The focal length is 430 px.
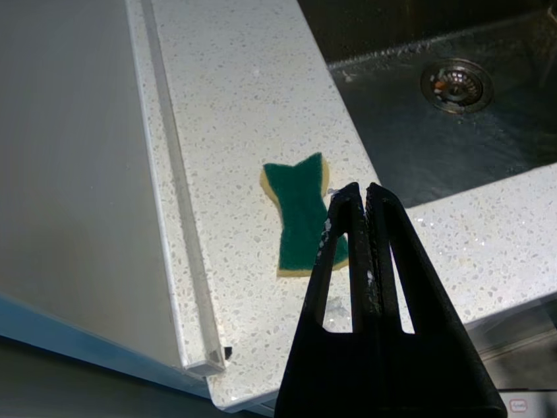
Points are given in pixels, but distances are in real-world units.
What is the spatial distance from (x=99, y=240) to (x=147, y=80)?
21.3 cm

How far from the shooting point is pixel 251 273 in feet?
1.058

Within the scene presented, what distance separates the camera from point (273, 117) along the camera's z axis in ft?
1.280

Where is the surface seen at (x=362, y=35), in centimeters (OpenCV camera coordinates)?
(14.1, -28.6, 70.2)

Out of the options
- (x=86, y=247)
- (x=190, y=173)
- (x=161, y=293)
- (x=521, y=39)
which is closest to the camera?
(x=86, y=247)

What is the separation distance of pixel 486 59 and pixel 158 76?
0.561 m

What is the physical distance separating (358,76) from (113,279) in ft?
1.892

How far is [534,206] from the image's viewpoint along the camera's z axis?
321 millimetres

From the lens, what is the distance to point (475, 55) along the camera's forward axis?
709mm

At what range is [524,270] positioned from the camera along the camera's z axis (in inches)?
11.69

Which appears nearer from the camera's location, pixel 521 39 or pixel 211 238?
pixel 211 238

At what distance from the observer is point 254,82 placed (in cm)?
41.4

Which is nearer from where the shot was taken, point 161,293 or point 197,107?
point 161,293

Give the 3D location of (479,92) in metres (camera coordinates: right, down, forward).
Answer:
(0.329, -0.191, 0.672)

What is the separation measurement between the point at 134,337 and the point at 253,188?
154 mm

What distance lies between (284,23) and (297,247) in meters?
0.254

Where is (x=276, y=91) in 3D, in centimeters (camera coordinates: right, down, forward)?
(0.0, -10.8, 40.4)

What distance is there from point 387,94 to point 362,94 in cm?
4.1

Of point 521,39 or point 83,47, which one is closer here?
point 83,47

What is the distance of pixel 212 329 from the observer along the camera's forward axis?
302 mm

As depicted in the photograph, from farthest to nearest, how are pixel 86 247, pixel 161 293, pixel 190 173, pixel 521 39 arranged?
pixel 521 39 → pixel 190 173 → pixel 161 293 → pixel 86 247

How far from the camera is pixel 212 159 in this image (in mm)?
376

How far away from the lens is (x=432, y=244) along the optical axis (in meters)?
0.311
